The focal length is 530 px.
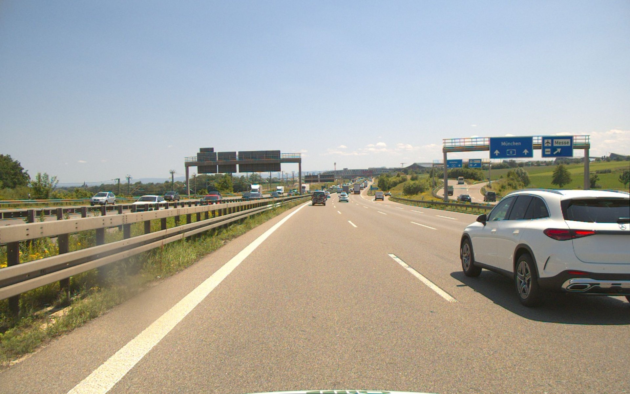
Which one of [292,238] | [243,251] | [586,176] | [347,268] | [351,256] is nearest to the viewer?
[347,268]

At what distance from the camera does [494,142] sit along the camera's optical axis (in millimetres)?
65751

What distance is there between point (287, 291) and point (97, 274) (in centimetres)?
303

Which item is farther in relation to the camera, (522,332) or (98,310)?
(98,310)

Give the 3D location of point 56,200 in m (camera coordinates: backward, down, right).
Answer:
(-63.34, 0.71, -31.55)

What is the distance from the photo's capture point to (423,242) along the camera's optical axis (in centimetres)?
1795

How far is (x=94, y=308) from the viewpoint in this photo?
6.67 m

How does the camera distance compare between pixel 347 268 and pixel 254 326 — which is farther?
pixel 347 268

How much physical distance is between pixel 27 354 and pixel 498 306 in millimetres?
5889

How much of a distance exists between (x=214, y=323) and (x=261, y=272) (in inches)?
168

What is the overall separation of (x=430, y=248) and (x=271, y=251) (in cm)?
484

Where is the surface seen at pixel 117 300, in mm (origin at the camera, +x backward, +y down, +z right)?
(-7364, 1416, -2817)

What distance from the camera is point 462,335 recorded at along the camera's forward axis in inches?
235

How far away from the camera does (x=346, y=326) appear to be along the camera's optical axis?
6371 mm

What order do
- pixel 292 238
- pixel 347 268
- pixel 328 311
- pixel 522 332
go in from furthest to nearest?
pixel 292 238 > pixel 347 268 > pixel 328 311 > pixel 522 332

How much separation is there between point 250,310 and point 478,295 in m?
3.69

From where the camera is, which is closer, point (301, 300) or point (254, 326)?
point (254, 326)

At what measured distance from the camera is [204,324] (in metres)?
6.38

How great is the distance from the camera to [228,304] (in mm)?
7589

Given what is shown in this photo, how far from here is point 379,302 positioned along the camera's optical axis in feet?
25.5

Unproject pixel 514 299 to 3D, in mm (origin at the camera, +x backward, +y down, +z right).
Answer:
(-8168, 1548, 2986)

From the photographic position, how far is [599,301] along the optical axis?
5751 millimetres

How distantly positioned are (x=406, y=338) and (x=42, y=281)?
427 cm
